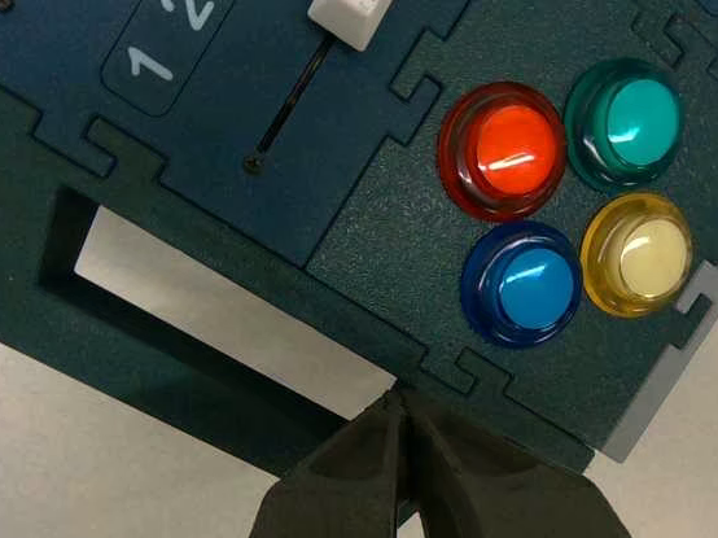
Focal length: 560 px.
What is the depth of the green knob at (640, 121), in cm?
13.5
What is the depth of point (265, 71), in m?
0.12
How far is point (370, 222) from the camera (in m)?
0.13
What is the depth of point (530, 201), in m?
0.14
